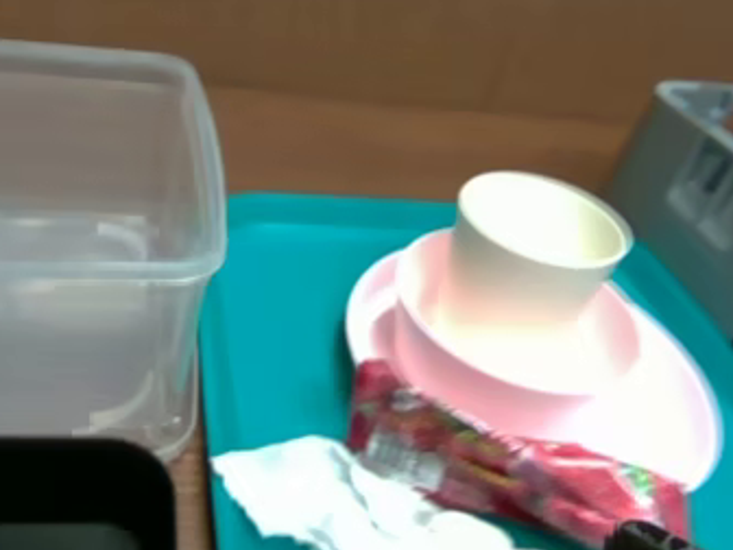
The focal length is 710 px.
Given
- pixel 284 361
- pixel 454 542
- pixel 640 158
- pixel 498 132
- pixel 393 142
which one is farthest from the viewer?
pixel 498 132

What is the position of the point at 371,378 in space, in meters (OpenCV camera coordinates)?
(0.001, 0.041, 0.280)

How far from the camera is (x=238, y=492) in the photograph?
273mm

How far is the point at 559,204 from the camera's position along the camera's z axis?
1.158ft

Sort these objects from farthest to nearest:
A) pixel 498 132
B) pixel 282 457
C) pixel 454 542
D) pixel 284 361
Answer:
pixel 498 132
pixel 284 361
pixel 282 457
pixel 454 542

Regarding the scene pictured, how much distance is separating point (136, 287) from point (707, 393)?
29.8cm

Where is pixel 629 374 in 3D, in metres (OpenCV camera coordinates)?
(0.114, 0.044, 0.329)

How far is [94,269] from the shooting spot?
0.744 ft

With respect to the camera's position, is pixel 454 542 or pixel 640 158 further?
pixel 640 158

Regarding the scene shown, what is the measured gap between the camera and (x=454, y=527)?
0.271 meters

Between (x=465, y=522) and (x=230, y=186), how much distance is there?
0.956 feet

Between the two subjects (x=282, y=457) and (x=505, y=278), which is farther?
(x=505, y=278)

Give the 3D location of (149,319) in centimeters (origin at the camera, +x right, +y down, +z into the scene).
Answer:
(-8.2, 1.7, 25.8)

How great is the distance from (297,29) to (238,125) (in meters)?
0.105

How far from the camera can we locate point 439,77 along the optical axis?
2.147ft

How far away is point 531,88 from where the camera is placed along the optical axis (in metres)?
0.685

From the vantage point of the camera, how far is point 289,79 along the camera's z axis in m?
0.622

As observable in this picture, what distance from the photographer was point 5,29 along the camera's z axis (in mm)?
541

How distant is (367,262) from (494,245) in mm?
137

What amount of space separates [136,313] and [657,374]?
11.02 inches

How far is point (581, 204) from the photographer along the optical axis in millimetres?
355

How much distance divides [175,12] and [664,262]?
411mm

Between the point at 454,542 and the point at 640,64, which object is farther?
the point at 640,64
